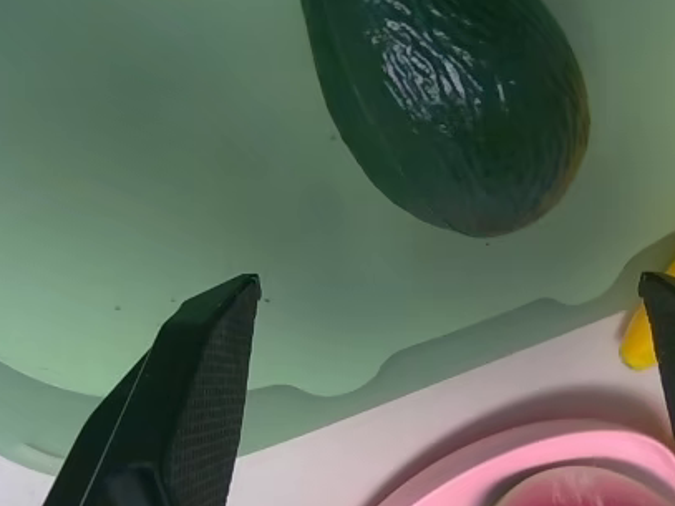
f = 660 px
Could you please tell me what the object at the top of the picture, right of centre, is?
A dark green, avocado-like item

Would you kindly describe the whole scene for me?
A glossy, dark green, avocado-like item rests on a pale green surface with a wavy edge. Below it, on a whitish surface, part of a pink dish holding a reddish-pink object is visible, with a yellow item at the right edge. Two dark gripper fingers reach in from the left and right.

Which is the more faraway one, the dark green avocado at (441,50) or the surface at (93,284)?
the surface at (93,284)

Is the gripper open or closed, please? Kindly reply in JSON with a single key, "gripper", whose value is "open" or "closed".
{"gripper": "open"}

